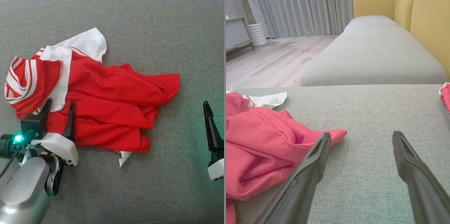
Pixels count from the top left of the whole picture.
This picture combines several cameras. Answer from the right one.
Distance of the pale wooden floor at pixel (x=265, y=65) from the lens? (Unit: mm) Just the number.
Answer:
2022
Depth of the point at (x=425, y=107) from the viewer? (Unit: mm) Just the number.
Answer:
261
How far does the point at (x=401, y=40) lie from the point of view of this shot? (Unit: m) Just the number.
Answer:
0.796
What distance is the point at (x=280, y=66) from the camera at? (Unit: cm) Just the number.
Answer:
191.3
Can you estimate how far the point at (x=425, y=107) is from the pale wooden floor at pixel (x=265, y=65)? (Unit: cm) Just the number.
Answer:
210.8
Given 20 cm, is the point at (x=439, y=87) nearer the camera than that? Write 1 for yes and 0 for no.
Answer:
0
